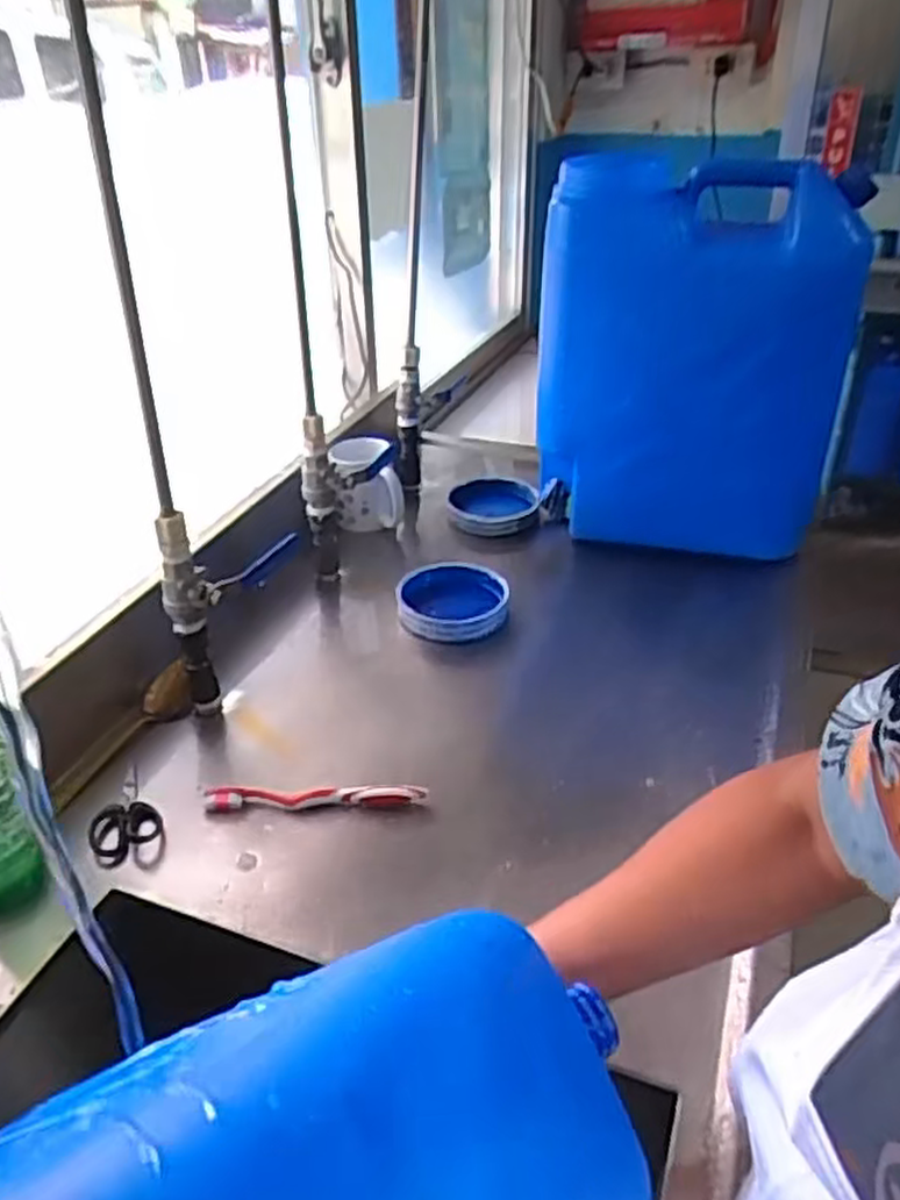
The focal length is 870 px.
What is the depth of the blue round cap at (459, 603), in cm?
94.7
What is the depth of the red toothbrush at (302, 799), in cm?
72.1
